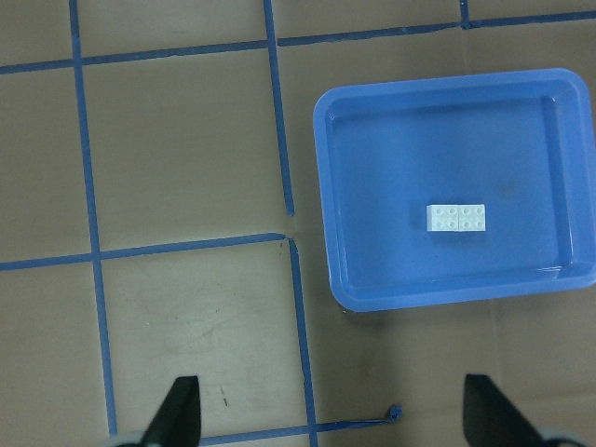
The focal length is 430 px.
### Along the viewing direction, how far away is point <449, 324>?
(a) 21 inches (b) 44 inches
a

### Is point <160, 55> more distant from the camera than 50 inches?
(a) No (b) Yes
a

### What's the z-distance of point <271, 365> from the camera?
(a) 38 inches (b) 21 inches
b

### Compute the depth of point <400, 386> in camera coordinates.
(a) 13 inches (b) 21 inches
b

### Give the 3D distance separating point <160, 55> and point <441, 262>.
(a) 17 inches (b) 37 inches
a

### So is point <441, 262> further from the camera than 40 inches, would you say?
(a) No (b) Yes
a

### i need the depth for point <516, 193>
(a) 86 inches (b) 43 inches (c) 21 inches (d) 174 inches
c

